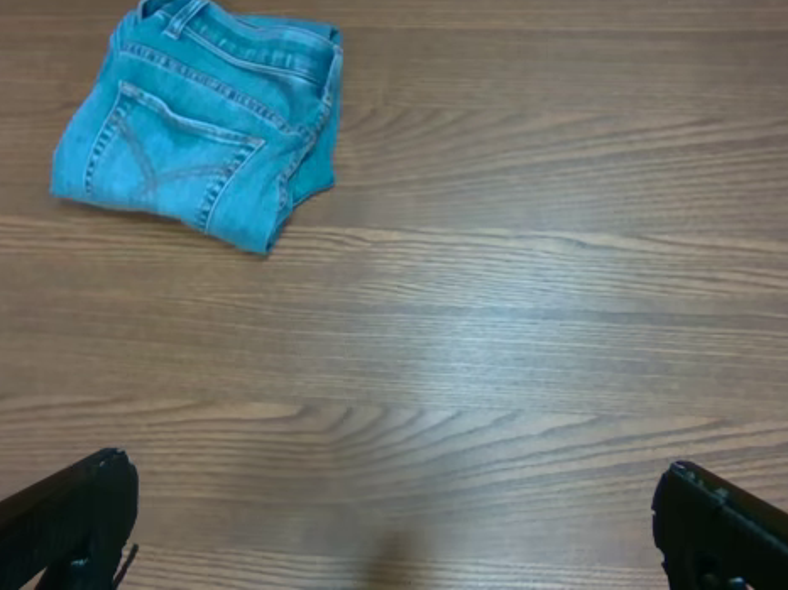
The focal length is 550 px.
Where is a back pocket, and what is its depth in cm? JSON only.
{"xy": [166, 158], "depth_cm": 46.9}
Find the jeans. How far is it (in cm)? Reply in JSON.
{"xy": [200, 141], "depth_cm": 47.4}
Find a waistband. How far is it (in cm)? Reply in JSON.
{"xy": [283, 49], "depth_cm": 46.9}
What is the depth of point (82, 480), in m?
0.080
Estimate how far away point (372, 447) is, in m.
0.469
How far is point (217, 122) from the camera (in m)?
0.483
